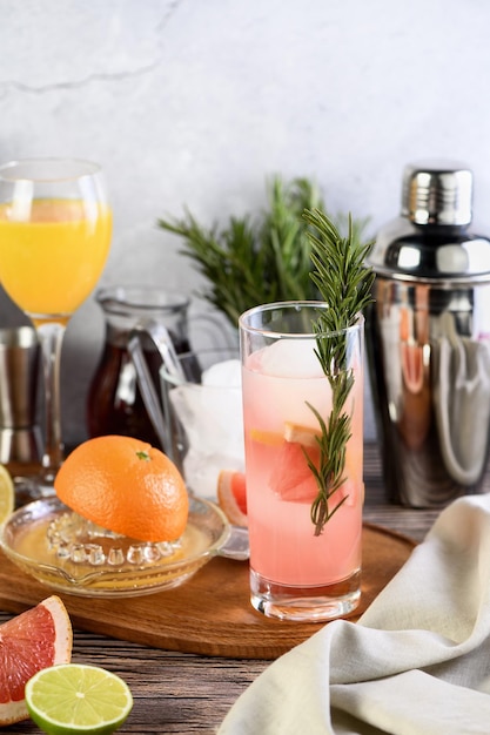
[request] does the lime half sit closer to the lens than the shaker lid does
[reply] Yes.
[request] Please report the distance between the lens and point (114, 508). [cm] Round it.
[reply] 84 centimeters.
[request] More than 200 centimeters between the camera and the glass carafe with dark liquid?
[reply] No.
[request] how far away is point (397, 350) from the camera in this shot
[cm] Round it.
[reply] 97 centimeters.
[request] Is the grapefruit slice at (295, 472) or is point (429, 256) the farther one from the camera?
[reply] Point (429, 256).
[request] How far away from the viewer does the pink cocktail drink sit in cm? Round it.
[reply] 79 centimeters.
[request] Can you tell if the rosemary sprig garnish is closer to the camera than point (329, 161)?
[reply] Yes.
